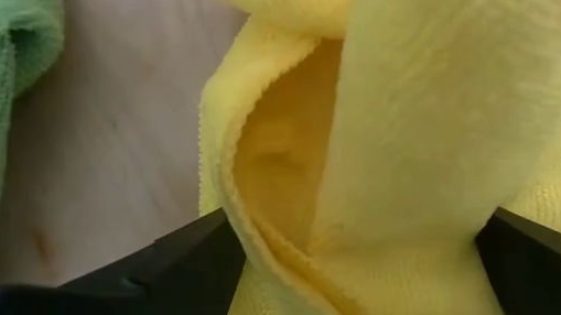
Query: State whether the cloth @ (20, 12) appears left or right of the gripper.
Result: My answer: left.
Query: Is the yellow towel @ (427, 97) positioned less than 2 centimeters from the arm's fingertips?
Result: no
